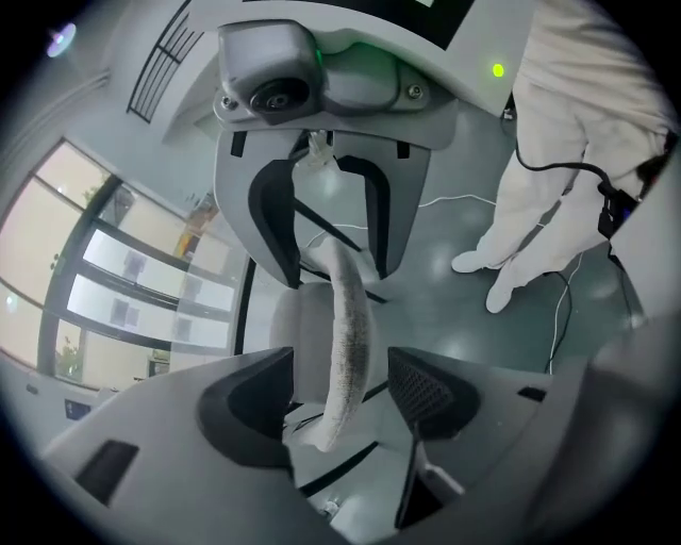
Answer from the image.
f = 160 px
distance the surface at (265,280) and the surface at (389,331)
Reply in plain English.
A string stretched from the surface at (265,280) to the surface at (389,331) would measure 49.1 inches.

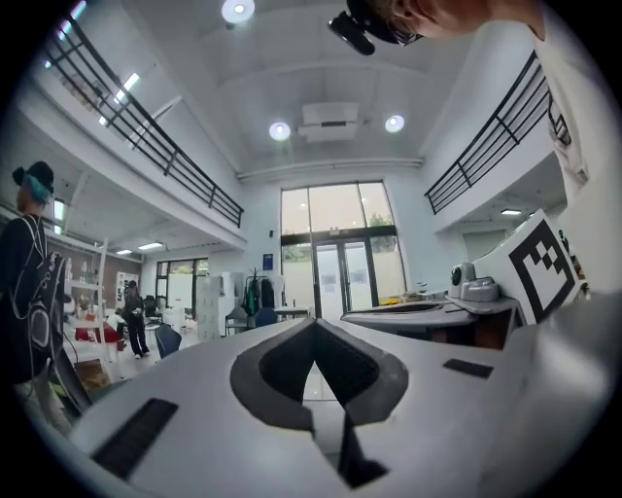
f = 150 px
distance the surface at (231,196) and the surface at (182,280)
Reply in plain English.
A string stretched from the surface at (231,196) to the surface at (182,280) would measure 136.2 inches.

